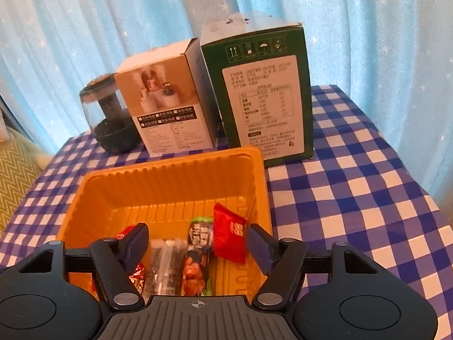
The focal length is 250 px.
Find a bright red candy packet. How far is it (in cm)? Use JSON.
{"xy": [228, 224], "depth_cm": 27.7}
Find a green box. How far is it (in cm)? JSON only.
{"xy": [255, 54], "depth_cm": 26.0}
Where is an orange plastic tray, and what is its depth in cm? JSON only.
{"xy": [166, 193], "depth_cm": 35.6}
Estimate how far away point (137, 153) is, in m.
0.517
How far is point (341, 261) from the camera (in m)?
0.069
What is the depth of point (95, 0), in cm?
56.2
